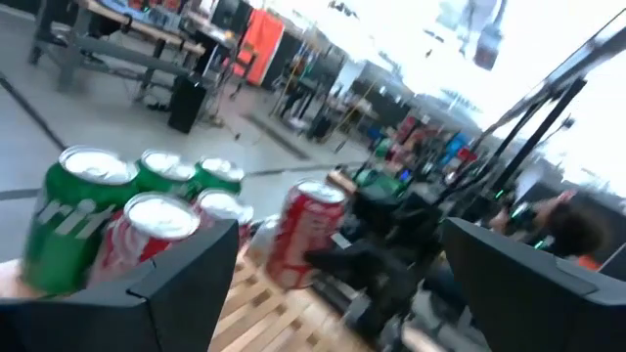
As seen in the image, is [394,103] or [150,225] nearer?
[150,225]

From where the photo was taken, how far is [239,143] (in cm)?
394.8

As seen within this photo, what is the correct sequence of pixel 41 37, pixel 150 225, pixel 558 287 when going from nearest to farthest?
pixel 558 287, pixel 150 225, pixel 41 37

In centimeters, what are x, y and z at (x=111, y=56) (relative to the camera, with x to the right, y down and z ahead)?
(-195.6, -117.4, 300.8)

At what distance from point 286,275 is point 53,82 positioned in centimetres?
354.4

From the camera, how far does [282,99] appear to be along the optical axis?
5434mm

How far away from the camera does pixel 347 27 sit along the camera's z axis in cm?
499.8

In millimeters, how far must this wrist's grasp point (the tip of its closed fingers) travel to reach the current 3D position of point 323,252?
245

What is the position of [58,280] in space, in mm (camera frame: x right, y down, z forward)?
(-213, 84, 260)

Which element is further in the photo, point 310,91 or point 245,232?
point 310,91

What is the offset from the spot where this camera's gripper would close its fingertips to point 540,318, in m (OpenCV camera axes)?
(0.038, 0.011, -0.042)

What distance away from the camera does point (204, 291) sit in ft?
0.266

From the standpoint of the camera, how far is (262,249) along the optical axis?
26.39 inches

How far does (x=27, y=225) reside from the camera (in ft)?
4.948

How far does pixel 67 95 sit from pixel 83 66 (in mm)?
375

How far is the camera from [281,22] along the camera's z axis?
5106mm

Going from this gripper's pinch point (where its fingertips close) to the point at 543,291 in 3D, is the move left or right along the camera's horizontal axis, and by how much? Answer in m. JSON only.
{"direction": "right", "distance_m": 0.038}

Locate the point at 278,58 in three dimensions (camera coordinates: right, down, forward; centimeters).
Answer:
(-61.1, -200.6, 526.9)

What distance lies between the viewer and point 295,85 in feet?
17.481

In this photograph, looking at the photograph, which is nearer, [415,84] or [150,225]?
[150,225]

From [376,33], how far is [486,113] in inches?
81.26

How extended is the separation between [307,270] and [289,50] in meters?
5.348

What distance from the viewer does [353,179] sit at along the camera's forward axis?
1934 mm

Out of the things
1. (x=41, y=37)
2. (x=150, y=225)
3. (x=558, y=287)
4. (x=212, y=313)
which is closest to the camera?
(x=558, y=287)

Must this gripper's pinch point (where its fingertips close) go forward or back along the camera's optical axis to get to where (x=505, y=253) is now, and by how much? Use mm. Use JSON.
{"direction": "back", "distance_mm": 32}

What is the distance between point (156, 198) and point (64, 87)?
3.487 m

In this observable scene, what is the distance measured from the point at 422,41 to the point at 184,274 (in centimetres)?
536.9
